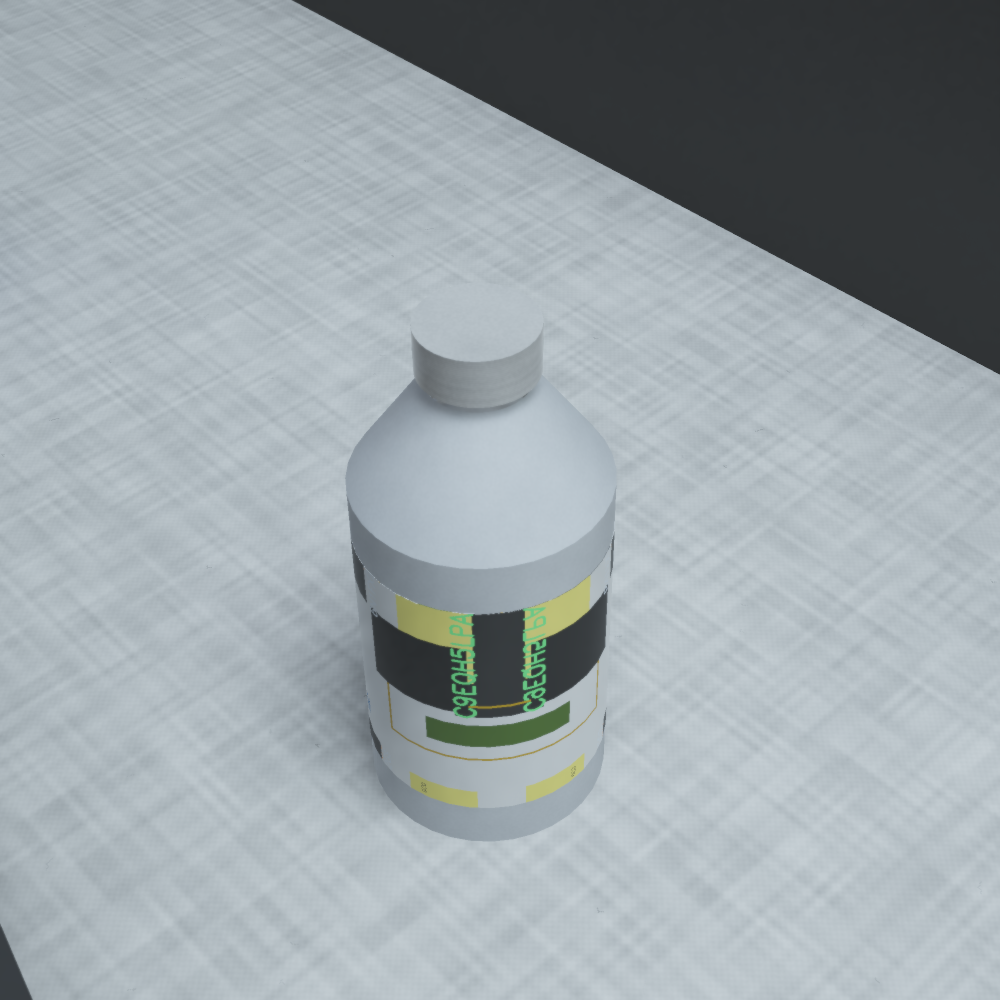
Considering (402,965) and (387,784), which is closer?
(402,965)

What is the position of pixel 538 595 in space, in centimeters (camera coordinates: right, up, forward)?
(0.9, -2.2, 38.6)

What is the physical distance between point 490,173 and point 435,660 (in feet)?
1.145

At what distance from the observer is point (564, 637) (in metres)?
0.401

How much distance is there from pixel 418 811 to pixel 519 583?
0.097m

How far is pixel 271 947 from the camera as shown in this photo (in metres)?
0.423

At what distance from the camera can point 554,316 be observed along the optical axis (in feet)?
2.045

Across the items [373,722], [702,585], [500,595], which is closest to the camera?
[500,595]

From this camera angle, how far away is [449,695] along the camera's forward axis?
0.407 meters

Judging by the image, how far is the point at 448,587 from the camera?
381 millimetres

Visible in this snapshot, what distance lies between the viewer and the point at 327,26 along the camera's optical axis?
802mm

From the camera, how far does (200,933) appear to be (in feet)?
1.398

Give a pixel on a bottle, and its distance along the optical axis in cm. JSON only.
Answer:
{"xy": [483, 576], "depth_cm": 37.7}

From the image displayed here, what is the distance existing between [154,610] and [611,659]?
0.469ft

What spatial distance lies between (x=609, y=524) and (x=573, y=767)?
0.260 ft

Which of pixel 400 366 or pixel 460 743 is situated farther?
pixel 400 366

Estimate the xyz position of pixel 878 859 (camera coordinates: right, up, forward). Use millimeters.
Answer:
(101, -96, 440)

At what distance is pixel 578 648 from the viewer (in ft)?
1.341
